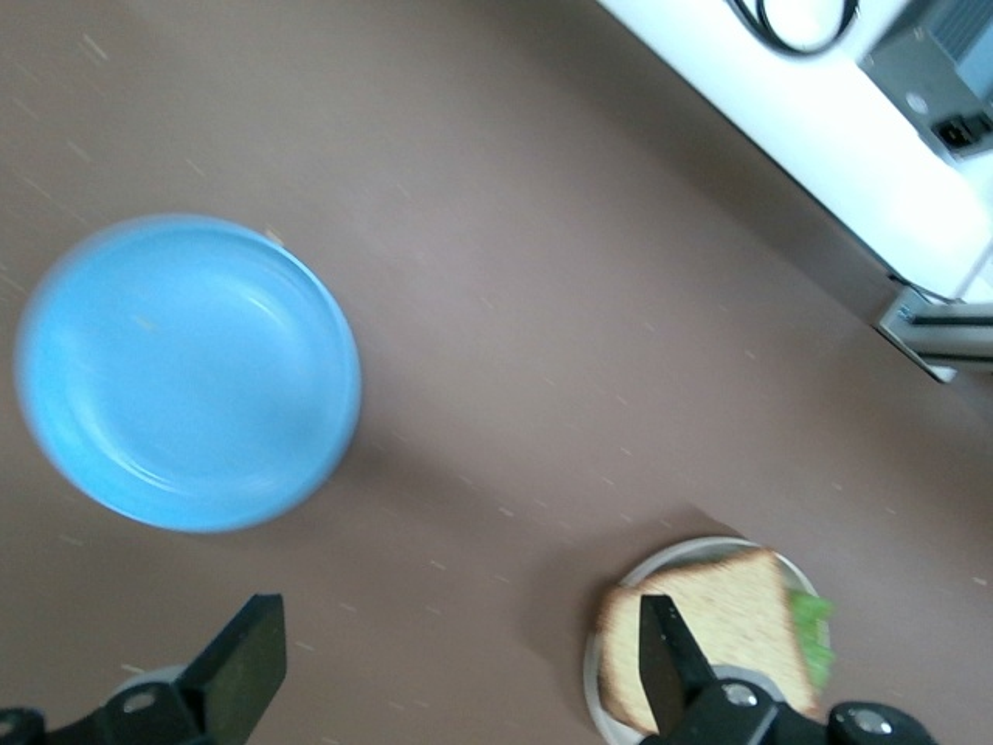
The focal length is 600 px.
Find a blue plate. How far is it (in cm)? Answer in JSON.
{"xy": [188, 360], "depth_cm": 39.8}
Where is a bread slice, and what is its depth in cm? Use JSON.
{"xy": [733, 601], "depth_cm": 43.7}
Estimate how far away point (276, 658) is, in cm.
14.6
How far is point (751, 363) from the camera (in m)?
0.477
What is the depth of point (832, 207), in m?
0.471
